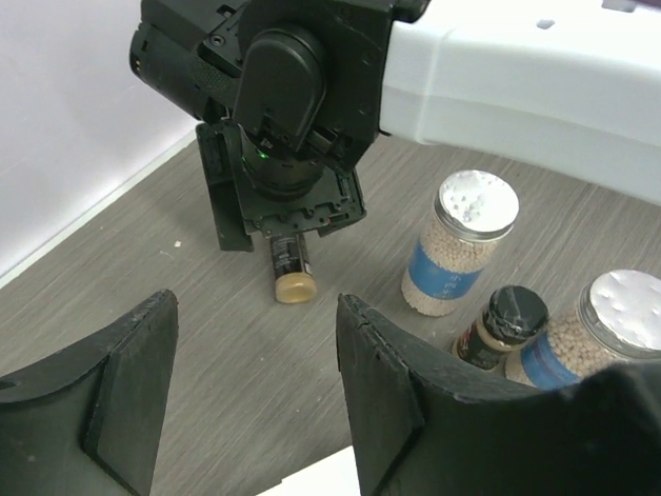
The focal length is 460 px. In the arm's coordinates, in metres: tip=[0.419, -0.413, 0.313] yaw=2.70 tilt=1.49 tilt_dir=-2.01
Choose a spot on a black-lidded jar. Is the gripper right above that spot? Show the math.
Black-lidded jar: pixel (513, 319)
Spot straight below the gripper: (287, 465)
Gap right in the image ≈ 0.168 m
Gap up in the image ≈ 0.074 m
Image right, in the arm's axes = (cos(yaw), sin(yaw)) = (cos(2.70), sin(2.70)) = (-0.904, 0.427)
Image up, in the arm's axes = (-sin(yaw), cos(yaw)) = (-0.427, -0.904)
Move = gap right × image right + gap up × image up = 0.168 × (-0.904, 0.427) + 0.074 × (-0.427, -0.904) = (-0.183, 0.005) m
New position = tip + move = (0.419, -0.413) + (-0.183, 0.005) = (0.236, -0.408) m
Length of the move = √((-0.183)² + 0.005²) = 0.183 m
Lined up (within 0.02 m)? 0.183 ≥ 0.02, so no
